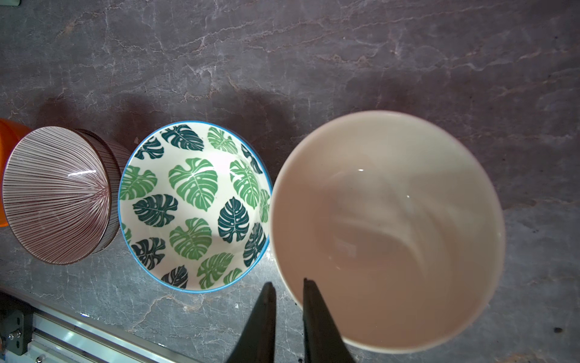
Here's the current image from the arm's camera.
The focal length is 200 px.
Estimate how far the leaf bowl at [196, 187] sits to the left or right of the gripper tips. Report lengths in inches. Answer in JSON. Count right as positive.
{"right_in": -3.5}
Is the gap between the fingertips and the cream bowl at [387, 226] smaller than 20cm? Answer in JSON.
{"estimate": true}
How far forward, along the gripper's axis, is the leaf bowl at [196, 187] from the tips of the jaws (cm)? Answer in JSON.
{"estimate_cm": 11.2}
